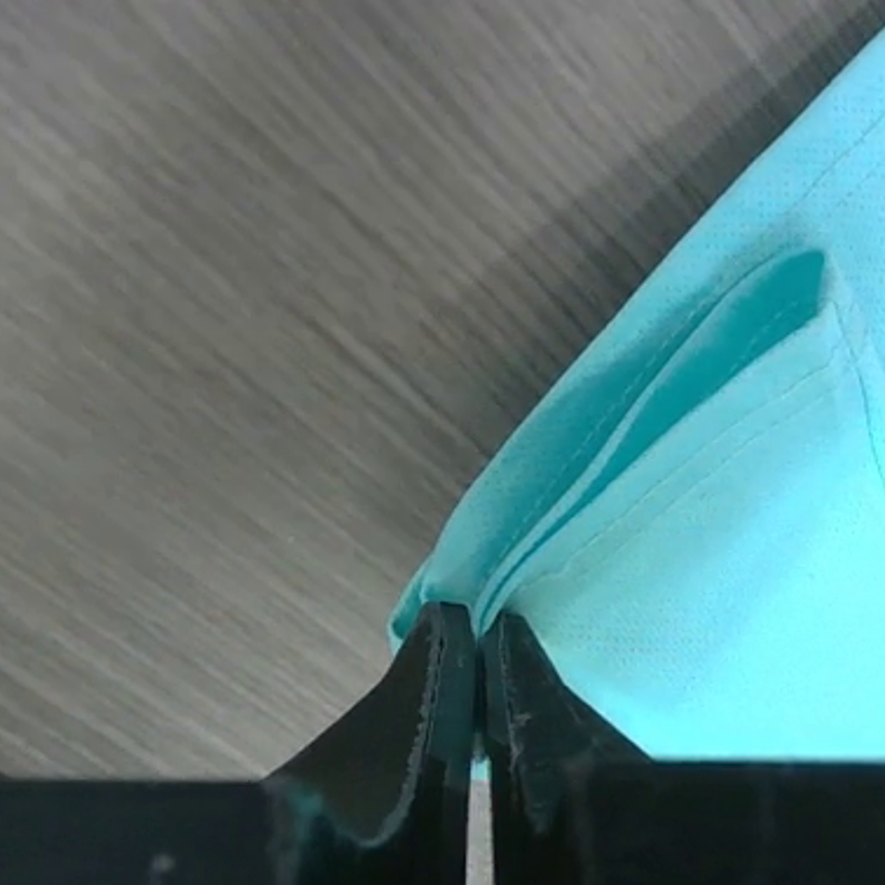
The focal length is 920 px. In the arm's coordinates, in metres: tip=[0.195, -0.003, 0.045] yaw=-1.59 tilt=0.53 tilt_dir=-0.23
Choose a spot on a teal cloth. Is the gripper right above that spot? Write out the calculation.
Teal cloth: pixel (881, 488)
Where the gripper would land: (454, 551)
Gap right in the image ≈ 0.079 m
Gap up in the image ≈ 0.016 m
Image right, in the arm's axes = (cos(yaw), sin(yaw)) = (cos(-1.59), sin(-1.59)) = (-0.019, -1.000)
Image up, in the arm's axes = (-sin(yaw), cos(yaw)) = (1.000, -0.019)
Move = gap right × image right + gap up × image up = 0.079 × (-0.019, -1.000) + 0.016 × (1.000, -0.019) = (0.014, -0.079) m
Goal = tip + move = (0.195, -0.003) + (0.014, -0.079) = (0.209, -0.082) m
Length of the move = √(0.014² + (-0.079)²) = 0.080 m
Lined up (within 0.02 m)? 0.080 ≥ 0.02, so no
